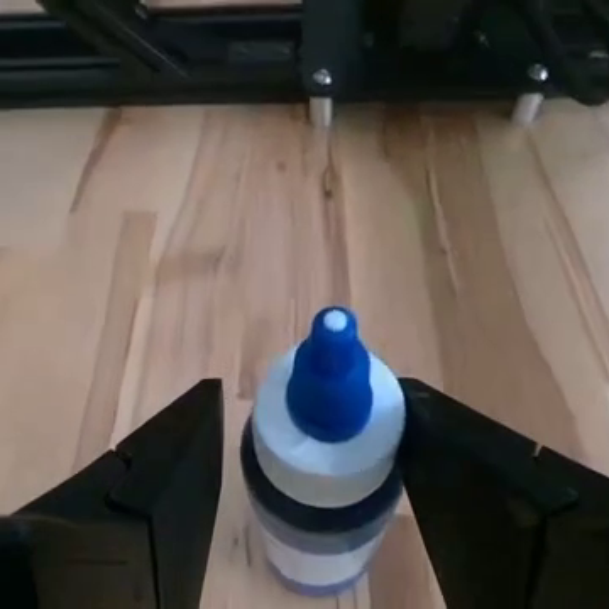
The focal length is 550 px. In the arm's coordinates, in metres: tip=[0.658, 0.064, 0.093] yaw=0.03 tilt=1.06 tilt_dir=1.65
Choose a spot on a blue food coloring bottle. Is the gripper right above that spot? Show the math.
Blue food coloring bottle: pixel (327, 457)
Where the gripper would land: (314, 397)
Gap right in the picture ≈ 0.002 m
Gap up in the picture ≈ -0.015 m
Picture right, in the arm's axes = (cos(yaw), sin(yaw)) = (cos(0.03), sin(0.03)) = (1.000, 0.030)
Picture up, in the arm's axes = (-sin(yaw), cos(yaw)) = (-0.030, 1.000)
Move = gap right × picture right + gap up × picture up = 0.002 × (1.000, 0.030) + (-0.015) × (-0.030, 1.000) = (0.002, -0.015) m
Target = tip + move = (0.658, 0.064) + (0.002, -0.015) = (0.660, 0.049) m
Length of the move = √(0.002² + (-0.015)²) = 0.015 m
Lined up (within 0.02 m)? 0.015 < 0.02, so yes
